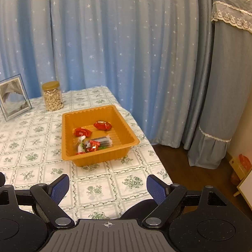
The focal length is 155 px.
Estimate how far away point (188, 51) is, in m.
0.98
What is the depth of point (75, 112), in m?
0.59
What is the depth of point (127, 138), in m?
0.47
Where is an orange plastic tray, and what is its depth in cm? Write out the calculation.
Pixel: (130, 133)
Opposite edges: (61, 142), (131, 129)
Span in the image = sqrt((131 - 61)^2 + (142 - 129)^2) = 71 px
Real span: about 21.4 cm
Distance = focal length * real span / span in the image = 155 * 21.4 / 71 = 46.7 cm
